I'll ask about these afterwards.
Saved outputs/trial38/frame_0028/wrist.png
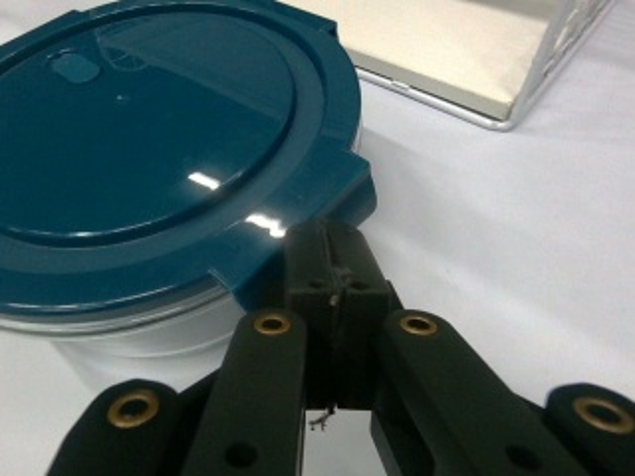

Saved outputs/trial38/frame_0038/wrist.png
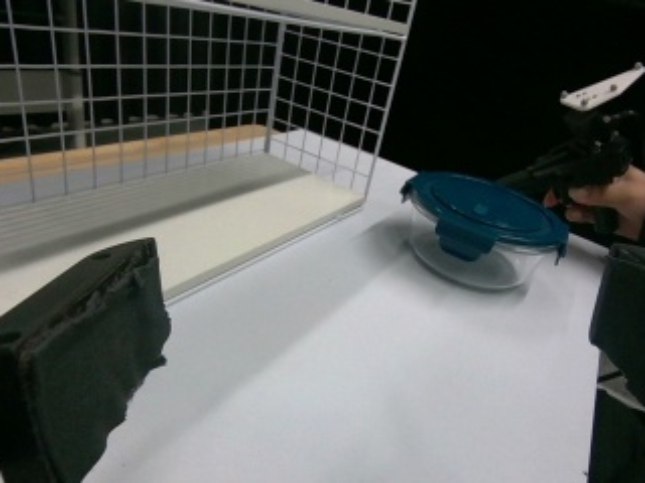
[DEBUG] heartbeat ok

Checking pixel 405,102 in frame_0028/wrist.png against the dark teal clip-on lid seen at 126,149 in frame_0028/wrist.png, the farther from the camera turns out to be pixel 405,102 in frame_0028/wrist.png.
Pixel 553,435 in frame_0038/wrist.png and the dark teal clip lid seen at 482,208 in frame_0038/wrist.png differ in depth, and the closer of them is pixel 553,435 in frame_0038/wrist.png.
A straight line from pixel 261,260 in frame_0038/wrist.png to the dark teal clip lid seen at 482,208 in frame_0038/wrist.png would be 220 mm long.
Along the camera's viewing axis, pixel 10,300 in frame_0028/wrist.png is 86 mm out.
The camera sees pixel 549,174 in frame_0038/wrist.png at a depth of 454 mm.
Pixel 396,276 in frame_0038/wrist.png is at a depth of 395 mm.
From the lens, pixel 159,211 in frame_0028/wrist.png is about 101 mm away.
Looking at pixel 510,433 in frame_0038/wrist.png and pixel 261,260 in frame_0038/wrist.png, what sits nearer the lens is pixel 510,433 in frame_0038/wrist.png.
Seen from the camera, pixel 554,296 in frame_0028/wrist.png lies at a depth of 165 mm.
